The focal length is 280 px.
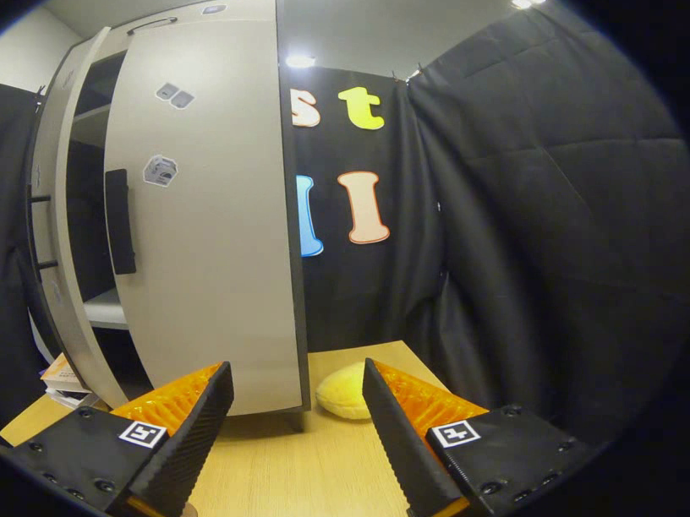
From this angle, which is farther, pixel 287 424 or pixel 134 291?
pixel 287 424

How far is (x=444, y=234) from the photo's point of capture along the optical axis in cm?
102.7

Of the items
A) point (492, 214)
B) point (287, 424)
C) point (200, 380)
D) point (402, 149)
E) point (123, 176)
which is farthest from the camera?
point (402, 149)

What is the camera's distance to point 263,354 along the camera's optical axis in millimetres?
338

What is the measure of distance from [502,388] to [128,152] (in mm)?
1078

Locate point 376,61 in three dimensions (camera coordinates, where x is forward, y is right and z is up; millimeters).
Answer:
(1181, 258, 1316)

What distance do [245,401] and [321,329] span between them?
575mm

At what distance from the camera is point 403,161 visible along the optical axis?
1.074m

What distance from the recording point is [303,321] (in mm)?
355

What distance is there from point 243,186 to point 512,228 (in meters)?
0.733

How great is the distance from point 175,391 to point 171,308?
0.230m

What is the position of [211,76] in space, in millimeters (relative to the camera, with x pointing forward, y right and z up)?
(230, -154, 262)

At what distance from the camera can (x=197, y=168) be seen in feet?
0.844

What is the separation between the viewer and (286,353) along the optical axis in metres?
0.352

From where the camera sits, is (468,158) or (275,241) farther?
(468,158)

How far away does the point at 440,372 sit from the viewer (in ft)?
3.004

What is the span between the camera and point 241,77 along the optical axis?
0.247m
